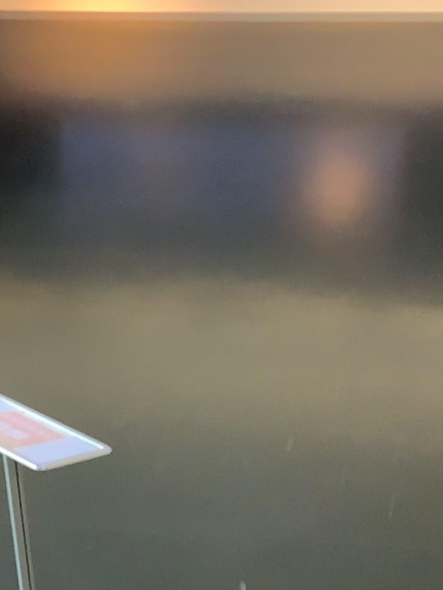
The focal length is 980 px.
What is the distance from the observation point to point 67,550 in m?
3.54

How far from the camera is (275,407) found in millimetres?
4240

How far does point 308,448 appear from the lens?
4.03 metres

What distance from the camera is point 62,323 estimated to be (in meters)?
4.71

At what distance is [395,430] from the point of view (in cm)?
413

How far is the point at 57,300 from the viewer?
16.1 ft

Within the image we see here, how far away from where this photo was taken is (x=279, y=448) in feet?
13.2

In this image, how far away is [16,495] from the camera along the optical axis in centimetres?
284
